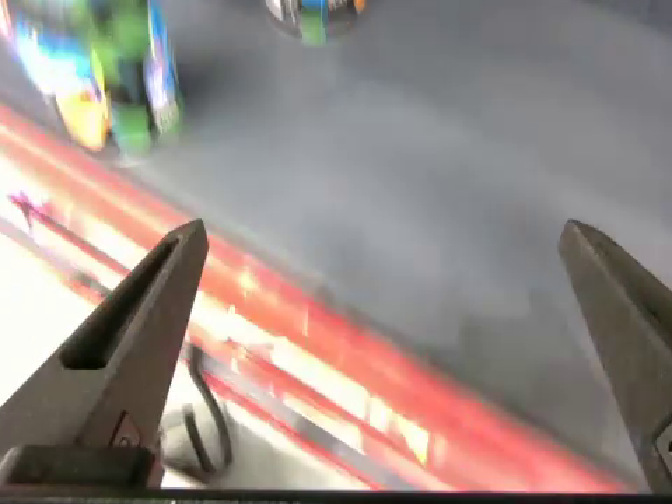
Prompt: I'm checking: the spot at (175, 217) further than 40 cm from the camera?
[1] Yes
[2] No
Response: 2

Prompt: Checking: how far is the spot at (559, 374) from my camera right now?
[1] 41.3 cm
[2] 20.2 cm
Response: 2

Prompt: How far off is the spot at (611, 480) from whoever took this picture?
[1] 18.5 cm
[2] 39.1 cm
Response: 1

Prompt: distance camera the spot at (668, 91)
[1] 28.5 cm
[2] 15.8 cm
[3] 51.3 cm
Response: 1

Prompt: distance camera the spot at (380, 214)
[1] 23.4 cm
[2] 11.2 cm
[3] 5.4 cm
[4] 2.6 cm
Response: 1

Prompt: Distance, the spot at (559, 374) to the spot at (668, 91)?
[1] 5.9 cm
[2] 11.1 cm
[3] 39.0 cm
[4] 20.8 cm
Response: 4

